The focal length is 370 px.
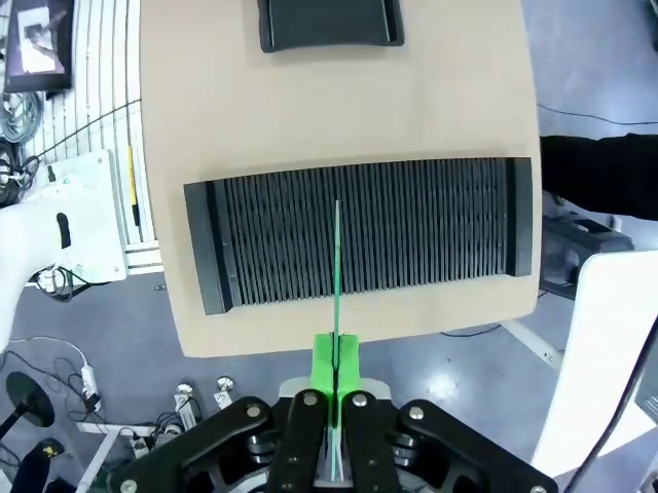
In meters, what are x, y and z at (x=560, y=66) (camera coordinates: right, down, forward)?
(1.061, -0.874, 1.290)

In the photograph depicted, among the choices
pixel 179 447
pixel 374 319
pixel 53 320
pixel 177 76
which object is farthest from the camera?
pixel 53 320

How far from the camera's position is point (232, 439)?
0.295 feet

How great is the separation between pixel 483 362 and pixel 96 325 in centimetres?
184.7

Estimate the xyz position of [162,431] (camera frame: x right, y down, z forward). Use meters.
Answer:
(-0.822, 0.865, 1.534)

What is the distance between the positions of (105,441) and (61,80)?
5.573 ft

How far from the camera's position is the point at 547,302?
1.523 m

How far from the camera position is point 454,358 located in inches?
63.19

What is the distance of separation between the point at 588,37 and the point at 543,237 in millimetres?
1080

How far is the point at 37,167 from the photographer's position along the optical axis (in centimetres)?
54.6

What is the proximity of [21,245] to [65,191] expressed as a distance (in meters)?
0.209

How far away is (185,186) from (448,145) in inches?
14.53

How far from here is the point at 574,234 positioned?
1181 millimetres

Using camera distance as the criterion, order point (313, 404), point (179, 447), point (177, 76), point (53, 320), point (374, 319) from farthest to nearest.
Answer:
point (53, 320)
point (374, 319)
point (177, 76)
point (313, 404)
point (179, 447)

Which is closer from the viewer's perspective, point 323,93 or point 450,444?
point 450,444

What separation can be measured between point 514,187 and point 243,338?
46.3cm

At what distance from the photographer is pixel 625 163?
2.439ft

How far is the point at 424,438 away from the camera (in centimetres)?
9.0

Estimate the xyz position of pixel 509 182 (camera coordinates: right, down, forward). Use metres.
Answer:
(0.263, -0.108, 0.488)

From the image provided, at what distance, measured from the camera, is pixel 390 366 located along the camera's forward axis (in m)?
1.585

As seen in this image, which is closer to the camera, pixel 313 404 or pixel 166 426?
pixel 313 404

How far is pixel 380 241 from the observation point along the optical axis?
19.73 inches

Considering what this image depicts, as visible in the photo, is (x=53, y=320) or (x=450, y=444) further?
(x=53, y=320)
